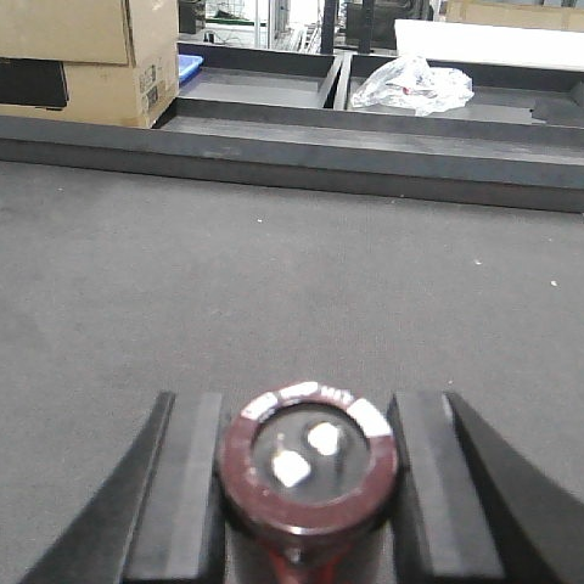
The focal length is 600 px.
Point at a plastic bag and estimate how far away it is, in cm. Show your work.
Pixel: (406, 82)
Edge pixels: (367, 79), (472, 92)
Span in the image = √((472 − 367)² + (92 − 79)²) = 106 px
Actual span ≈ 26.9 cm
Depth = focal length × actual span ÷ span in the image = 600 × 26.9 ÷ 106 = 152.3 cm
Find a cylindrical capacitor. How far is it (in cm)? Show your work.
Pixel: (309, 453)
Edge pixels: (222, 483), (394, 483)
Span in the image = 394 − 222 = 172 px
Actual span ≈ 2.6 cm
Depth = focal length × actual span ÷ span in the image = 600 × 2.6 ÷ 172 = 9.1 cm
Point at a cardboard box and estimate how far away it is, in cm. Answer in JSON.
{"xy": [55, 60], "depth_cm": 90.0}
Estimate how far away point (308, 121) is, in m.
1.159
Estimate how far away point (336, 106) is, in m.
1.423
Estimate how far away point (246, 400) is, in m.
0.568
